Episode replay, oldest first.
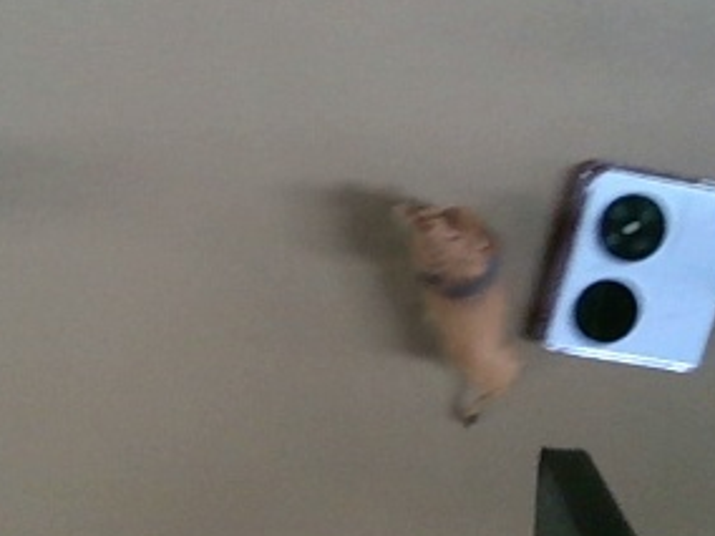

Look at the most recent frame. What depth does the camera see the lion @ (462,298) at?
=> 36.7 cm
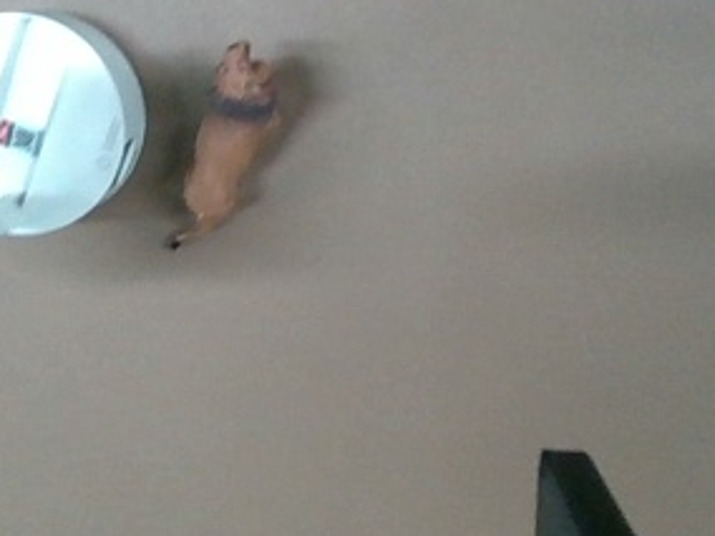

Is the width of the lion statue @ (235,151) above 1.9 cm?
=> yes
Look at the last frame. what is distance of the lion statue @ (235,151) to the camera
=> 47.3 cm
